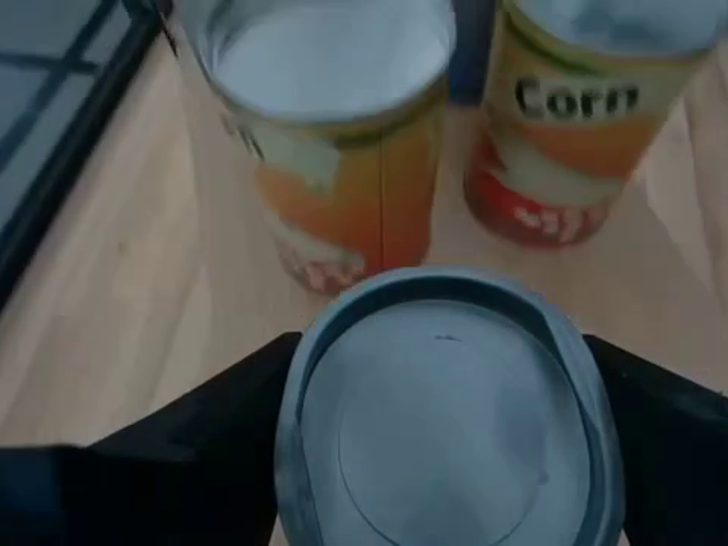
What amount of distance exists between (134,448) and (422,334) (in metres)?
0.059

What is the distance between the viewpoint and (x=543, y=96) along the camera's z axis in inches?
5.57

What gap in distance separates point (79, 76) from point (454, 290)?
2.189 m

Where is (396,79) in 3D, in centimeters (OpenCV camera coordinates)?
(0.8, -4.7, 11.9)

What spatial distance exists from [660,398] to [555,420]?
0.076 feet

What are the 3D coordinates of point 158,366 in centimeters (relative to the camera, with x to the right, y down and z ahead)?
(-14.1, 6.4, 34.9)

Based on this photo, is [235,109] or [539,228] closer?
[235,109]

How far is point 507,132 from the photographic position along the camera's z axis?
0.538ft

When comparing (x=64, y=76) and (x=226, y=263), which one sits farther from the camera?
(x=64, y=76)

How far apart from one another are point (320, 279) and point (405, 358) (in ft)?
0.292

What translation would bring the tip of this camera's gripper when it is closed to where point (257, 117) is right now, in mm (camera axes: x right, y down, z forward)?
(-45, -57, 12)

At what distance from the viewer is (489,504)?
3.48 inches

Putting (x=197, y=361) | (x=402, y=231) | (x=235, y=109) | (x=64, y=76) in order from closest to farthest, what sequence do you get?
(x=235, y=109) < (x=402, y=231) < (x=197, y=361) < (x=64, y=76)

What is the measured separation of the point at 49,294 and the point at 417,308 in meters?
0.376

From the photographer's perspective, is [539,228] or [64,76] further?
[64,76]

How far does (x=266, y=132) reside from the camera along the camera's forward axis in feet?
0.405

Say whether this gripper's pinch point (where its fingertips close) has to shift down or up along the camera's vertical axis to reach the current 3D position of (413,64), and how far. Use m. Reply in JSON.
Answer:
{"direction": "up", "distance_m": 0.072}

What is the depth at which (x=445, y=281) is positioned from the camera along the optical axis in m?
0.103

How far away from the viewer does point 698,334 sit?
17.9cm

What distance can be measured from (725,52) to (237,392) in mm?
613

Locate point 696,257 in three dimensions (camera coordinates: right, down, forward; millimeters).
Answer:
(259, -12, 360)

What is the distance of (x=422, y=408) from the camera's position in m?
0.096

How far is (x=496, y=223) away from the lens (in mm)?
203

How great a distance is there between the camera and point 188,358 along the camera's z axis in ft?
1.147

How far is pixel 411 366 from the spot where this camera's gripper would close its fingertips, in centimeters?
1.2

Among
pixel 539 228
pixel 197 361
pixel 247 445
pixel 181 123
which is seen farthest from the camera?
pixel 181 123

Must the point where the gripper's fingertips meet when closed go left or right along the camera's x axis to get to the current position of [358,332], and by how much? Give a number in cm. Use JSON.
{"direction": "left", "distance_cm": 2.0}
